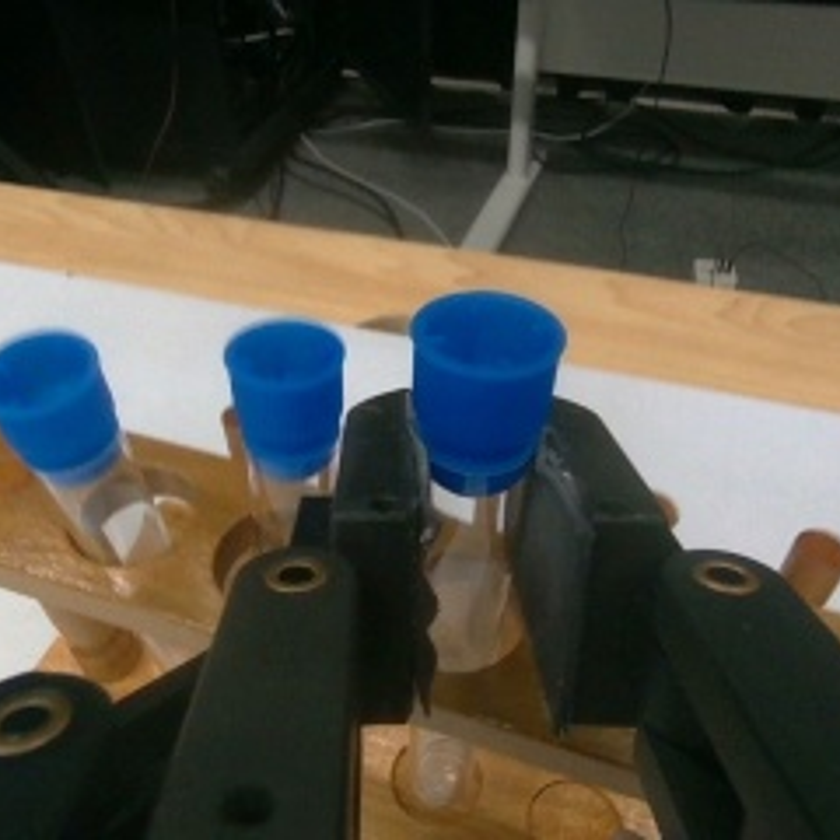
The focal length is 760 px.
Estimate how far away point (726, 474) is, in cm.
24.8
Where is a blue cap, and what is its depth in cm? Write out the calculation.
Location: (285, 355)
Edge pixels: (236, 399), (341, 399)
Apparent span = 341 − 236 = 105 px
Physical span ≈ 1.4 cm
Distance = focal length × physical span ÷ apparent span = 760 × 1.4 ÷ 105 = 10.1 cm
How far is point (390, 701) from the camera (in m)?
0.082
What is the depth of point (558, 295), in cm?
35.6
